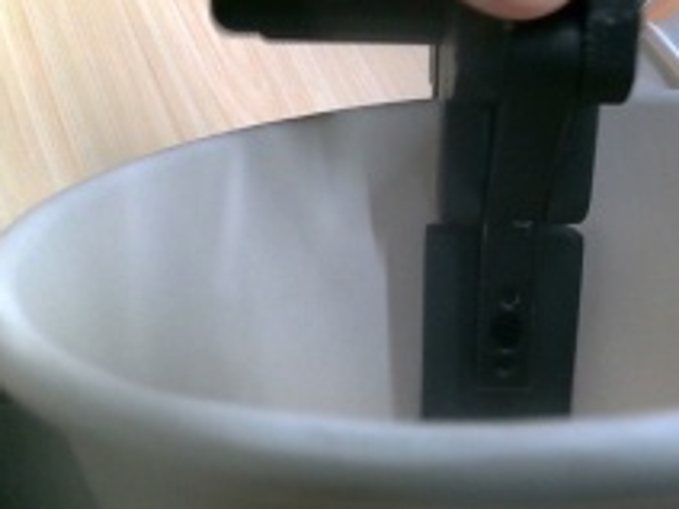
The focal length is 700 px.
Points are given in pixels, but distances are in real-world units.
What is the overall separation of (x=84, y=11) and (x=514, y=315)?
21.5 cm

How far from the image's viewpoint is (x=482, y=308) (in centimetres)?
10.3

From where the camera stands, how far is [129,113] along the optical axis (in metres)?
0.24

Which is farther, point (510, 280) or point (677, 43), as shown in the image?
point (677, 43)

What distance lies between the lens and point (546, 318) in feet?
0.34

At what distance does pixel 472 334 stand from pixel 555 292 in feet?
0.05

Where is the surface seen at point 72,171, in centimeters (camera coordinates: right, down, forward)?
(-7.5, -2.4, 20.6)

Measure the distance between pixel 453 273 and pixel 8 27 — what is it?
0.597 ft

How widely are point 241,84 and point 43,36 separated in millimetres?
93

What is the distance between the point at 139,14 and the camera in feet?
0.92

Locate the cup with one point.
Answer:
(261, 264)

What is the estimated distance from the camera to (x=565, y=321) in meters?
0.10

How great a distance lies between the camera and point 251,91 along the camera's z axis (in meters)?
0.31

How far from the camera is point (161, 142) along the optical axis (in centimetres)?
24.3

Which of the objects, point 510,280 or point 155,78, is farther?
point 155,78

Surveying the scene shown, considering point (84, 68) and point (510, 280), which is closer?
point (510, 280)

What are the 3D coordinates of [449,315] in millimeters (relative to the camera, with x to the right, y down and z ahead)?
(17, 9, 105)

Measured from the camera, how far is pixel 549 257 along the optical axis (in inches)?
3.94
